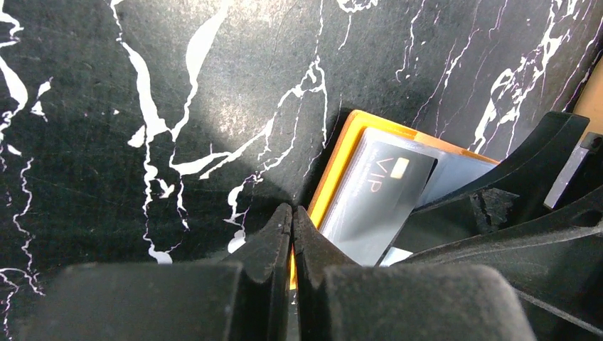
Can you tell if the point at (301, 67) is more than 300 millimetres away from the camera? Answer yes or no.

No.

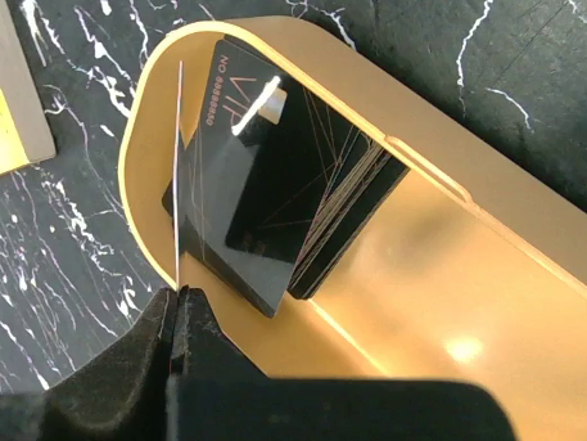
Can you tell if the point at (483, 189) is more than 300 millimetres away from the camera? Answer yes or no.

No.

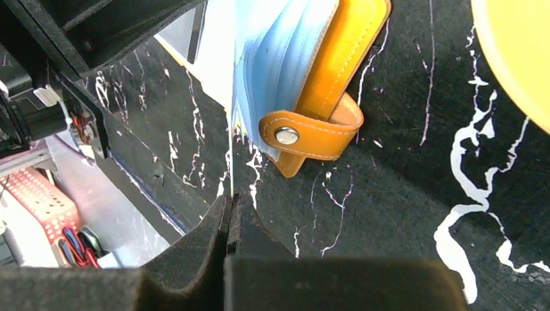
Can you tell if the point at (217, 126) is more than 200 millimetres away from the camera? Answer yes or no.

Yes.

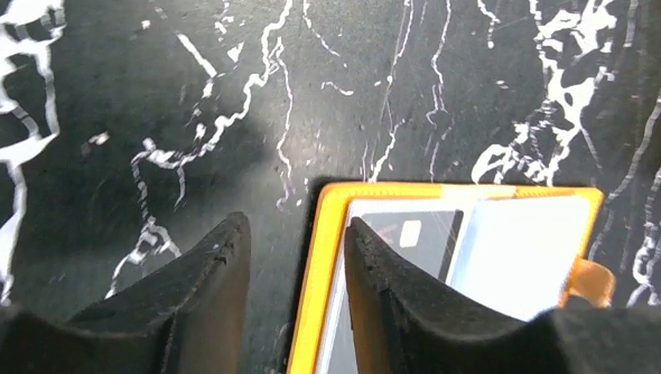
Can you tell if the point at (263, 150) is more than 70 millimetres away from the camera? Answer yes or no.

Yes.

